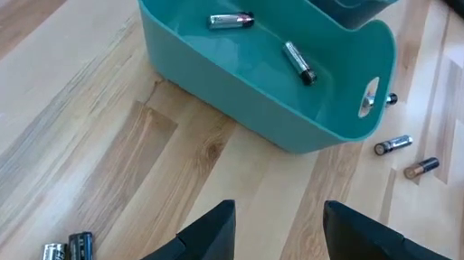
The dark copper-tipped battery at (308, 77) and the dark cylindrical battery at (80, 239) differ in distance from the gripper's fingertips, and the closer object is the dark cylindrical battery.
In the image, the sideways direction toward the silvery battery at (240, 19) for the gripper is left.
the depth move for the silvery battery at (240, 19) to reach the dark cylindrical battery at (80, 239), relative to the camera, is closer
In this shot, the vertical image direction of the silvery battery at (240, 19) with respect to the dark cylindrical battery at (80, 239) is up.
